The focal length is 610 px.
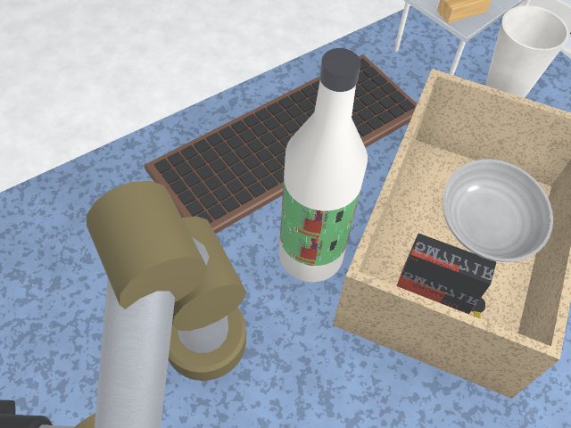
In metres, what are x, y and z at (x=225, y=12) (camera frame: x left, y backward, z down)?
(0.200, -2.031, -0.670)

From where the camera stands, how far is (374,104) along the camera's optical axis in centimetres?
82.9

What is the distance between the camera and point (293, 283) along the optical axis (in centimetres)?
69.9

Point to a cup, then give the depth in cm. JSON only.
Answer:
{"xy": [520, 59], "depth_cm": 79.0}

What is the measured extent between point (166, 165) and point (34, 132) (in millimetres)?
1127

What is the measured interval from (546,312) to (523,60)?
1.168 feet

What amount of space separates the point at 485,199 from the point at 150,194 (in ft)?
1.284

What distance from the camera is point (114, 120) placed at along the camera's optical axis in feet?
5.771

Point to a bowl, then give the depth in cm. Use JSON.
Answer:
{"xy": [497, 210], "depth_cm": 66.8}

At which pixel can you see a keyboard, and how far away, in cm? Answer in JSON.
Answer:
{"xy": [256, 144], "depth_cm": 78.4}

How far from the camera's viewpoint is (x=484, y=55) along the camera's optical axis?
915 mm

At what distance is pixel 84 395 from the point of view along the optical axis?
62.1 centimetres

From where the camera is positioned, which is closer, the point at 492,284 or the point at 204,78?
the point at 492,284

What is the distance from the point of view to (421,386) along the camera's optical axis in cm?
64.0

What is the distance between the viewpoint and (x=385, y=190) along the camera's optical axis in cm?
62.7

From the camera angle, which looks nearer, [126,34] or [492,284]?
[492,284]

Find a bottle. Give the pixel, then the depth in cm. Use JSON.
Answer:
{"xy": [323, 176], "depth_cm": 53.7}

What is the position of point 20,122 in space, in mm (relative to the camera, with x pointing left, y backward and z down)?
(755, -1741, -260)

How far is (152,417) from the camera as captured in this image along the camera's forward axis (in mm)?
463

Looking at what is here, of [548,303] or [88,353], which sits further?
[88,353]

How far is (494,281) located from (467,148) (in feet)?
0.601
